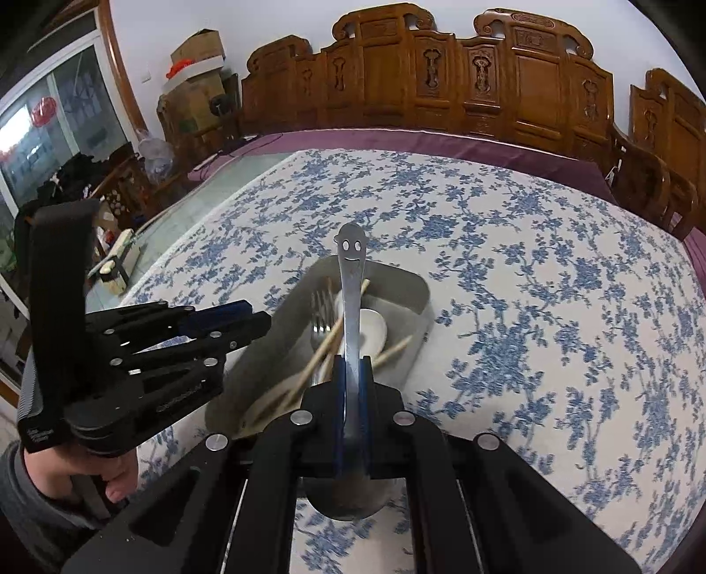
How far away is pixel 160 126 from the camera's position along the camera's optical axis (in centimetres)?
135.5

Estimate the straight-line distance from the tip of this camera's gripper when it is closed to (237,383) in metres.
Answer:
0.136

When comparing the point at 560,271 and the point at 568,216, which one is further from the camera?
the point at 568,216

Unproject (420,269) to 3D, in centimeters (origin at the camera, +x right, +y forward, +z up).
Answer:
(8.3, 31.7, 3.4)

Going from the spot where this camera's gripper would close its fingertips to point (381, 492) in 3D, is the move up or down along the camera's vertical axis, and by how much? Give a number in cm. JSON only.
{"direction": "down", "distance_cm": 5.1}

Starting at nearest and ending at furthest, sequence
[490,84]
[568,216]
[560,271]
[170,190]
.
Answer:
[560,271] < [568,216] < [490,84] < [170,190]

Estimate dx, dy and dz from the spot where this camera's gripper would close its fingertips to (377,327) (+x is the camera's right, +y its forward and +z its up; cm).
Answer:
(2.2, 11.1, 1.0)

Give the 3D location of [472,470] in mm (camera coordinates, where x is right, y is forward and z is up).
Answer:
(35, 62, -50)

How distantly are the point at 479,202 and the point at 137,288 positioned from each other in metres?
0.655

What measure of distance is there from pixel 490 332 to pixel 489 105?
108.6 cm

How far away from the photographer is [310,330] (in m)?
0.282

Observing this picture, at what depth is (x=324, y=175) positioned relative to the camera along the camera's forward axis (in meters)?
0.542

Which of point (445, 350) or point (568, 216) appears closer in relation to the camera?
point (445, 350)

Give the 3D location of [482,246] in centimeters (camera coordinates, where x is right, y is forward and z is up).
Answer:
(17.3, 32.6, 6.9)

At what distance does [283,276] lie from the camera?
34.9 centimetres

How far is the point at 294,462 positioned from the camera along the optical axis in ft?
0.211

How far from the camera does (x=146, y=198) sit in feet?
3.806

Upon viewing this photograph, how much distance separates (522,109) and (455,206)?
0.880 metres

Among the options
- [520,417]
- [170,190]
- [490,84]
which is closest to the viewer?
[520,417]

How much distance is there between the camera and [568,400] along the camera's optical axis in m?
0.179

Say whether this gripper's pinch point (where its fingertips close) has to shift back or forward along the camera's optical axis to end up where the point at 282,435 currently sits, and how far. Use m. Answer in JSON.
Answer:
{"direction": "back", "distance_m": 0.059}

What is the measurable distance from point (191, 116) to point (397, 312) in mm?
1888

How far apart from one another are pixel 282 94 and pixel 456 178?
1419mm

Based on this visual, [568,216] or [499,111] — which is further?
[499,111]

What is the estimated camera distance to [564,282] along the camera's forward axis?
0.262 metres

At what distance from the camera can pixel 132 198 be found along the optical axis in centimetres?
107.2

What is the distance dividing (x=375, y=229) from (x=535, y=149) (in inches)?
36.67
